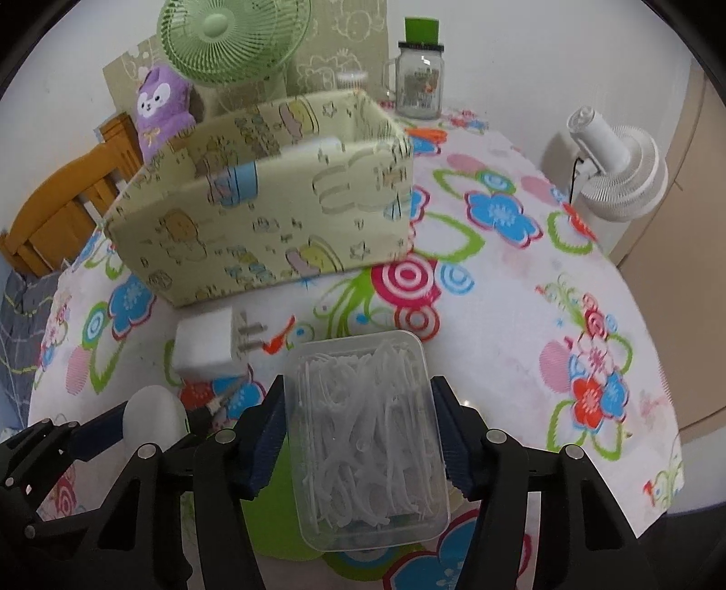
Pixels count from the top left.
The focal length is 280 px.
Query: Which is closest to the camera between point (534,443) and point (365,283)?
Result: point (534,443)
Query: At what distance from the camera does point (165,135) appear? Report lengths in centimeters. Roughly is fine. Number only.
Result: 34
Query: How far is point (356,281) to point (422,300)? Report lengths in centimeters. Roughly is fine. Number only.
Result: 5
Query: Depth estimate for point (422,300), please. Report lengths in centimeters. Roughly is fine. Number only.
Result: 19
Query: Figure out whether point (356,281) or point (193,223) is nearer the camera.
Result: point (193,223)
